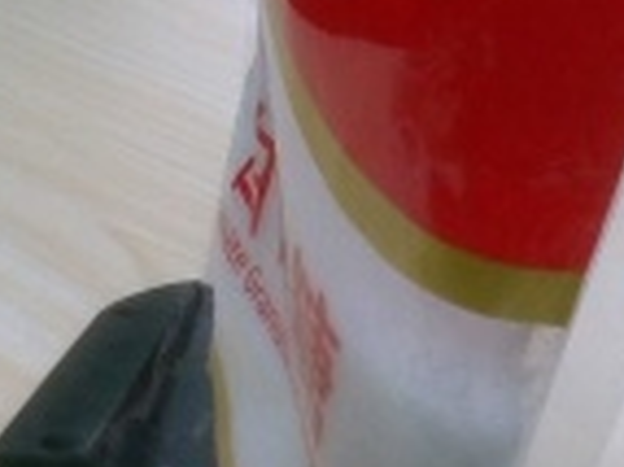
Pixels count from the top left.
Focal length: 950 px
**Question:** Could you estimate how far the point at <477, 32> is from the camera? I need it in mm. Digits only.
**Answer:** 91

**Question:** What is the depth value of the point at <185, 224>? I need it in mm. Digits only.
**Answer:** 346

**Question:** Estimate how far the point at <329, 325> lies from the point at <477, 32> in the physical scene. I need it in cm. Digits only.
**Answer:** 4.7

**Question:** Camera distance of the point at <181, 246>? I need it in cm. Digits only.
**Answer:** 33.4

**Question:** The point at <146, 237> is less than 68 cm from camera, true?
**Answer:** yes

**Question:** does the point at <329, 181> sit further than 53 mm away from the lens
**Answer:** yes

